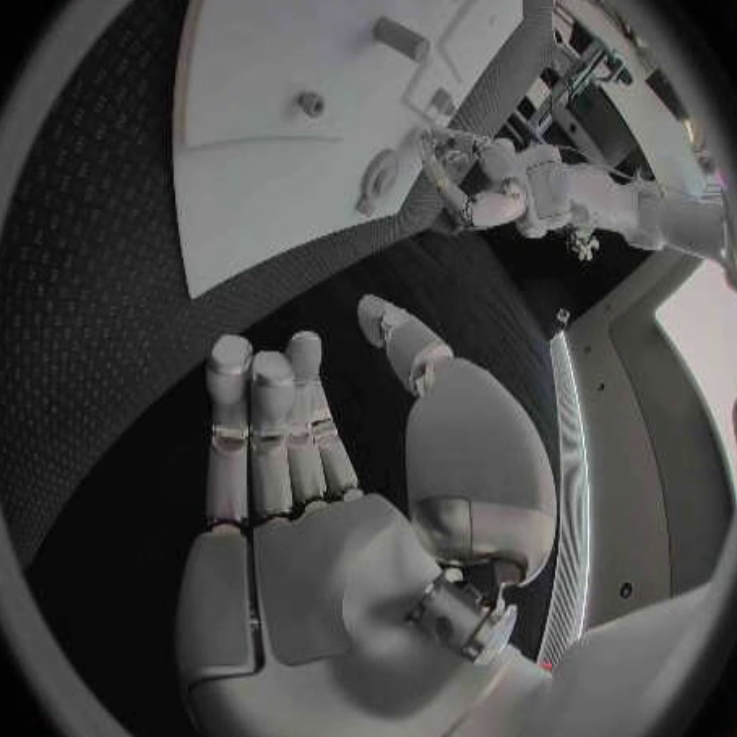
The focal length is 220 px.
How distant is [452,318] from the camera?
1.438m

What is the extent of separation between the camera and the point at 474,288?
1.686 m

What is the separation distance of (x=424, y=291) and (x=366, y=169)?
1290 mm

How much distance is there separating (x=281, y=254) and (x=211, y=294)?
87 mm

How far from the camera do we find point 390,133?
19.8cm

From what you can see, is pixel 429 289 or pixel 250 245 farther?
pixel 429 289

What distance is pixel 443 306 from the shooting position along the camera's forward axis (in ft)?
4.762

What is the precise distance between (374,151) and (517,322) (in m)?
2.160

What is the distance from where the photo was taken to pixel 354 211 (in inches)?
10.98

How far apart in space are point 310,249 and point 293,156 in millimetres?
131

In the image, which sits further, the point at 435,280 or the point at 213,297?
the point at 435,280

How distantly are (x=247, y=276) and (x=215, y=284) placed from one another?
43mm

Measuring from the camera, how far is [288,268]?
0.841ft

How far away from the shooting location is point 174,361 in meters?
0.177

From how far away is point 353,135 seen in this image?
0.164 m

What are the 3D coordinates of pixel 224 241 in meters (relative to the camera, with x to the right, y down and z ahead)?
(-0.117, -0.084, 0.145)

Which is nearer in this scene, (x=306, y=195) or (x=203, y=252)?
(x=203, y=252)

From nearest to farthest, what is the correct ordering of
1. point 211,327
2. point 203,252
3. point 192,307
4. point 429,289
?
point 203,252
point 192,307
point 211,327
point 429,289

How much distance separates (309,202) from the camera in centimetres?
19.5

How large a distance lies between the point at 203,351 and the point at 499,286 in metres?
2.327

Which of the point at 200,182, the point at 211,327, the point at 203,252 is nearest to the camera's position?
the point at 200,182

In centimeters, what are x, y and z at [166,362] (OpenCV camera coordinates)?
(-20.7, -0.5, 16.7)

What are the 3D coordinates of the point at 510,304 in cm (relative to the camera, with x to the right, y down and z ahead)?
(140.7, -51.0, 187.7)
